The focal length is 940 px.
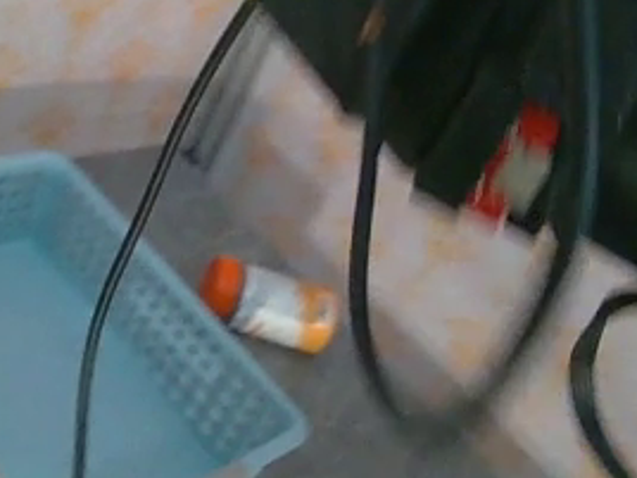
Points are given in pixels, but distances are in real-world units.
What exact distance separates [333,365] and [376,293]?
12.9 centimetres

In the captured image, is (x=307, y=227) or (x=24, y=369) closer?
(x=24, y=369)

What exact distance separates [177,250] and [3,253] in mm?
166

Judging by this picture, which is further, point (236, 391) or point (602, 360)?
point (602, 360)

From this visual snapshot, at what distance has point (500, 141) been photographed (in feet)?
0.518

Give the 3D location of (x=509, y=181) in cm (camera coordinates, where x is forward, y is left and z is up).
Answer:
(15.9, -3.0, 0.9)

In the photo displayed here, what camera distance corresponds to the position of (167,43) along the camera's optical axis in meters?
0.858

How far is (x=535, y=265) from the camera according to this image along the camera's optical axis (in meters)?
0.810

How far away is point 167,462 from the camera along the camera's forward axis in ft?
2.072

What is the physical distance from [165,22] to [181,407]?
1.188ft

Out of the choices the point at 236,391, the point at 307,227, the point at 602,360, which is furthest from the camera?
the point at 307,227

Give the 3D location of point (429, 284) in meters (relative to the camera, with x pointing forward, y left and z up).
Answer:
(0.874, -0.096, -0.040)

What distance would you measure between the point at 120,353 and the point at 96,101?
26.7 centimetres

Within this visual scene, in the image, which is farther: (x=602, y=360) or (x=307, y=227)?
(x=307, y=227)

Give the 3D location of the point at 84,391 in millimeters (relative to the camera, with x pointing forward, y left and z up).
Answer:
(628, 160, -105)

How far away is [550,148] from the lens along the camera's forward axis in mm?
157

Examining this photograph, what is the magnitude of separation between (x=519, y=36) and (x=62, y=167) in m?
0.565

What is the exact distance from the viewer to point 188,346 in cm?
64.8

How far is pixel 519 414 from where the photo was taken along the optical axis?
84.4 centimetres

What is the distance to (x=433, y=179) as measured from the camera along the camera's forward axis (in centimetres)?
16.0

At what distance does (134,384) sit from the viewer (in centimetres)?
66.9

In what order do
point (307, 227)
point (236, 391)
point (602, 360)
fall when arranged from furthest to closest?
point (307, 227) → point (602, 360) → point (236, 391)
